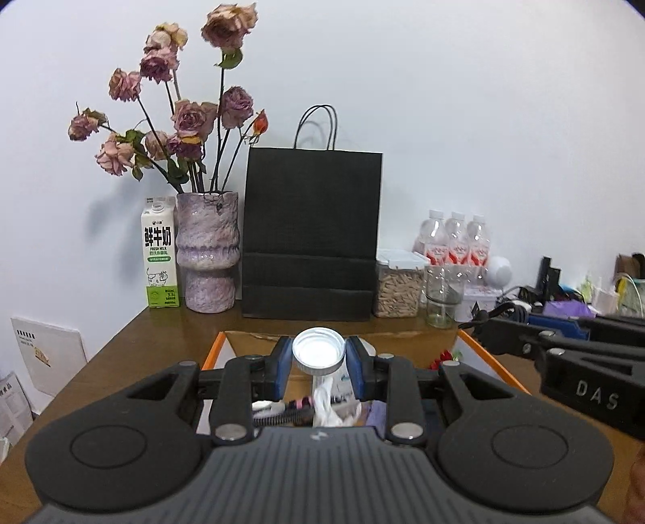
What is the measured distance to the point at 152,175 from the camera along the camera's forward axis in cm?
61.9

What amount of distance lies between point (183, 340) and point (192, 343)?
0.020m

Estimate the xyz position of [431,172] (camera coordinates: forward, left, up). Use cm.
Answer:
(65.5, -26.6, 23.0)

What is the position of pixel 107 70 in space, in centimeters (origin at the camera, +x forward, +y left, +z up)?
(52.4, 57.7, 54.1)

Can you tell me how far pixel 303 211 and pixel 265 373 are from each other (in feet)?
1.572

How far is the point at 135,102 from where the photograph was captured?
563 mm

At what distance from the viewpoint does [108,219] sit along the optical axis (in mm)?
636

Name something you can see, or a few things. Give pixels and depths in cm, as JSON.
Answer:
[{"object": "orange-edged box", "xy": [212, 355], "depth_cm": 30.9}, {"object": "metal lid", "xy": [319, 352], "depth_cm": 14.2}]

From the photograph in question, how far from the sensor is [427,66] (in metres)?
0.582

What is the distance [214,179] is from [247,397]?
0.519 metres

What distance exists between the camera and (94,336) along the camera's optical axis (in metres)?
0.716

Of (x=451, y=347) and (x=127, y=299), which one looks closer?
(x=451, y=347)

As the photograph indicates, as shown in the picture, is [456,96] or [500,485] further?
[456,96]

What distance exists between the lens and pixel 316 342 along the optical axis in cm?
14.5

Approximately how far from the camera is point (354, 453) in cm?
5.2

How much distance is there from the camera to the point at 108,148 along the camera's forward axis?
0.383m

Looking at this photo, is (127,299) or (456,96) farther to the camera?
(127,299)

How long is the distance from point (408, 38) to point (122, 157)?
693 millimetres
